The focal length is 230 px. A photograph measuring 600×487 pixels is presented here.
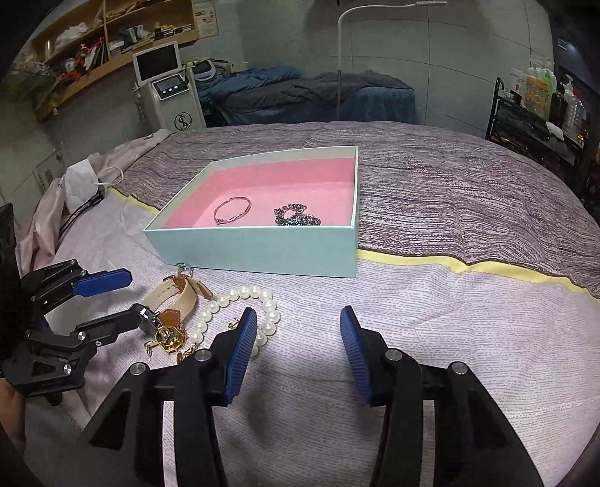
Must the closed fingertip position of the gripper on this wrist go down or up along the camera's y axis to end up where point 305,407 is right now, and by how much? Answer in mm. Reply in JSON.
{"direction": "down", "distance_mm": 49}

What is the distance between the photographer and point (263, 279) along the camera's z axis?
0.18 m

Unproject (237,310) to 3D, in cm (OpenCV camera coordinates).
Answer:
(-4.7, 4.4, 16.5)

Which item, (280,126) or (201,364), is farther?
(280,126)

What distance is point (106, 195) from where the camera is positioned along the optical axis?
0.39 m

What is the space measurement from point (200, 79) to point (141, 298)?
236.4 cm

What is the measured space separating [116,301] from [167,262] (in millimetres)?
74

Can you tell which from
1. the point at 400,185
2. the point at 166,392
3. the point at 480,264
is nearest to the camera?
the point at 166,392

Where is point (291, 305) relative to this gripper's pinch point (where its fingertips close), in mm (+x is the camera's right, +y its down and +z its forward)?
(-7, 1, 31)

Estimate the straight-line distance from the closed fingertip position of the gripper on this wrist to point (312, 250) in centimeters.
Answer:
4.7

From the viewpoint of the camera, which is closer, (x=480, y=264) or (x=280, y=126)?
(x=480, y=264)

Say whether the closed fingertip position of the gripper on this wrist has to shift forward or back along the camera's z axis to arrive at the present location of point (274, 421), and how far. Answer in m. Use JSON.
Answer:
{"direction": "back", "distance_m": 0.027}

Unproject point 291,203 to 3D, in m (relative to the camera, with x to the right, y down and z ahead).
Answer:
(-0.009, -0.056, 0.257)

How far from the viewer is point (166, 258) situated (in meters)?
0.21

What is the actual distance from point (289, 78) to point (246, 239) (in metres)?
1.99

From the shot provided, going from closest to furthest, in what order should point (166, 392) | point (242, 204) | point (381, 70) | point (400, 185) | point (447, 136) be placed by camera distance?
1. point (166, 392)
2. point (400, 185)
3. point (242, 204)
4. point (447, 136)
5. point (381, 70)

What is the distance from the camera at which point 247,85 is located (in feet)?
4.42

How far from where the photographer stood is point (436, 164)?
0.865ft

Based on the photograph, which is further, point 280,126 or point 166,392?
point 280,126

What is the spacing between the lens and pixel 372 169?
0.929ft

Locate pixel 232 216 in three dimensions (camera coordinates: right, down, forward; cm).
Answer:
(-8.0, -4.3, 26.2)

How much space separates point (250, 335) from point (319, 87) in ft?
3.29

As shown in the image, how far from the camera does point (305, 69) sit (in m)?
1.53

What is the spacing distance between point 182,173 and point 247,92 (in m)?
1.25

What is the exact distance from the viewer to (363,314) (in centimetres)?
14.3

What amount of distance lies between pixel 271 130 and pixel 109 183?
43.9 centimetres

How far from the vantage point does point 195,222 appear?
0.27 meters
